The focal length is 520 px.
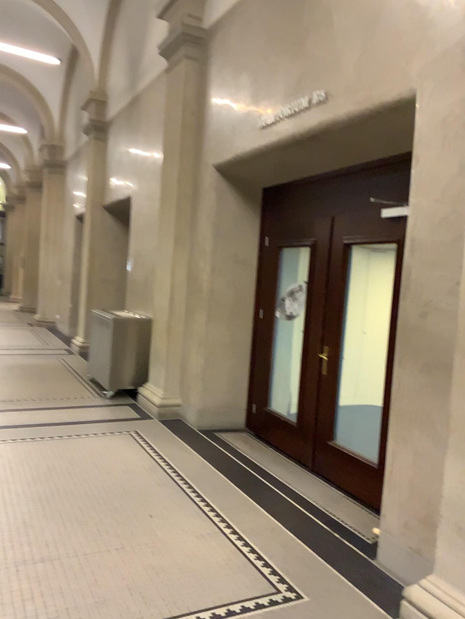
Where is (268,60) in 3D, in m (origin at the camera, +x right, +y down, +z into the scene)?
(0.32, -2.06, 4.39)

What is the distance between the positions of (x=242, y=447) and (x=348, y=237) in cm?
218

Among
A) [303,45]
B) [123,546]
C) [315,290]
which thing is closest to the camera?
[123,546]

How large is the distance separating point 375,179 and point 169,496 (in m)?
2.80

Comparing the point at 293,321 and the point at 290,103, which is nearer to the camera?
the point at 290,103

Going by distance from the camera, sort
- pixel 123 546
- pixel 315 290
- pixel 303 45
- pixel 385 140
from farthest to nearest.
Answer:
1. pixel 315 290
2. pixel 303 45
3. pixel 385 140
4. pixel 123 546

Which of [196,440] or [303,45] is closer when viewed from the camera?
[303,45]

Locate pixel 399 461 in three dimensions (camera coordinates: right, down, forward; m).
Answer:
(0.93, 0.88, 2.86)

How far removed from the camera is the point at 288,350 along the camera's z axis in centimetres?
493

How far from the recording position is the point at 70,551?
2877mm

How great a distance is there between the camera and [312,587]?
2725mm

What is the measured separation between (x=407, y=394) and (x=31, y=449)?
10.3 feet

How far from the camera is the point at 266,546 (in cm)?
309

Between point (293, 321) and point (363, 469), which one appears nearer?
point (363, 469)

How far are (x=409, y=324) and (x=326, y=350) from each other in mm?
1508

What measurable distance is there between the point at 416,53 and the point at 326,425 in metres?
2.86

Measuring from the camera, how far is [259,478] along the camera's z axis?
4125 mm

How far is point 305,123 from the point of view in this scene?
3.86 m

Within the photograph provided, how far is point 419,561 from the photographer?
9.07 feet

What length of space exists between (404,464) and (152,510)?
5.48 ft

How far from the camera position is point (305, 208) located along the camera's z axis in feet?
15.7

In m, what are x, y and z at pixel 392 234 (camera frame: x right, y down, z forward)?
(1.17, -0.50, 3.75)

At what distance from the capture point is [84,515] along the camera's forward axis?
330cm
